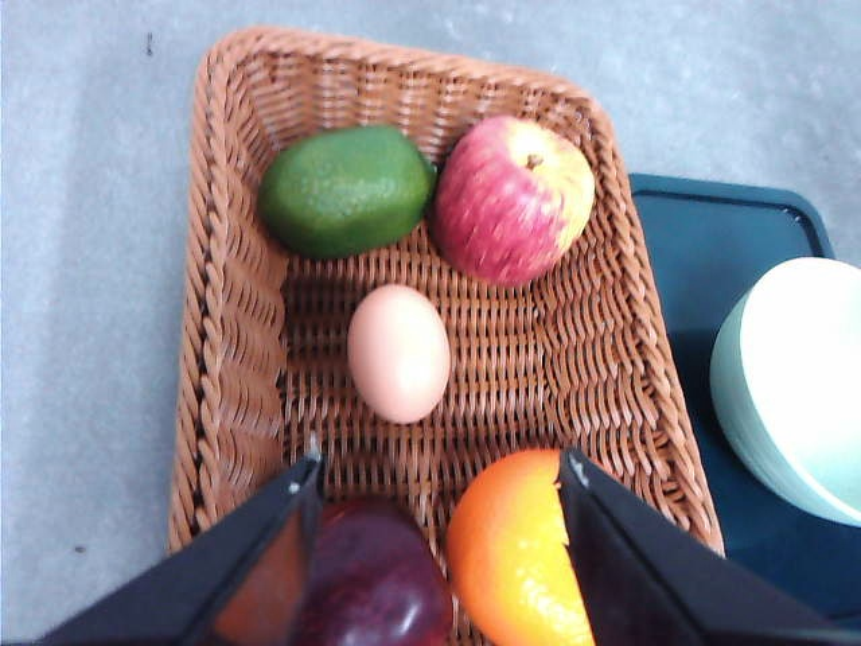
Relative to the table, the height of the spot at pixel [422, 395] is 45 mm.
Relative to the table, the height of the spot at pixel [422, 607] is 68 mm.
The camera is 277 mm above the table.
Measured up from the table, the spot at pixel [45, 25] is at 0 mm.
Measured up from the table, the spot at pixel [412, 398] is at 44 mm.
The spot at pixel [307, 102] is 40 mm above the table.
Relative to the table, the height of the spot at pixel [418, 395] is 45 mm.
